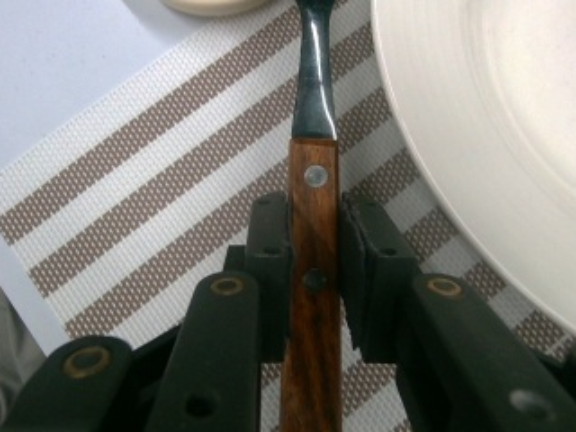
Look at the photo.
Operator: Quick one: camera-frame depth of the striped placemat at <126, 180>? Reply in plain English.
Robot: Around 0.135 m.
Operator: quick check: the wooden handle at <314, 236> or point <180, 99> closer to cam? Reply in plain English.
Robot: The wooden handle at <314, 236> is in front.
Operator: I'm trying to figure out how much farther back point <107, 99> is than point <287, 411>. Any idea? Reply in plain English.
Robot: Point <107, 99> sits 0.051 m further back.
